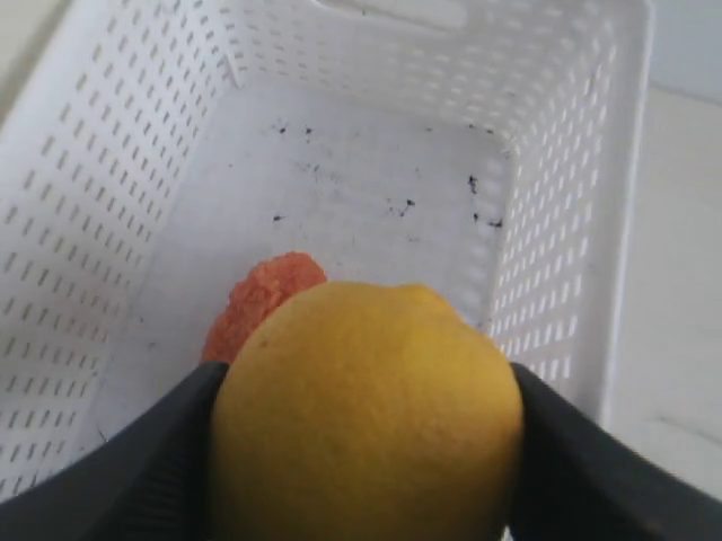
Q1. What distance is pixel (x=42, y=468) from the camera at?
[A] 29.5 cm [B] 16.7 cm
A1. [B]

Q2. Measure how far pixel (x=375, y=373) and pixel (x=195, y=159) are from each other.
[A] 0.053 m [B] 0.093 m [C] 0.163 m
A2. [C]

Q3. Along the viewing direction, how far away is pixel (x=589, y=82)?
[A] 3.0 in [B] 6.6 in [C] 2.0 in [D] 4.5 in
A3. [B]

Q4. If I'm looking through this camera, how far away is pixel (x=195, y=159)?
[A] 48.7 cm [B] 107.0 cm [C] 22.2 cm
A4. [C]

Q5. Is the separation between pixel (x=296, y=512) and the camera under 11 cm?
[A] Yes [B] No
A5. [A]

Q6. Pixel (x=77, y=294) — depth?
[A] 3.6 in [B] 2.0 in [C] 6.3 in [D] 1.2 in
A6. [C]

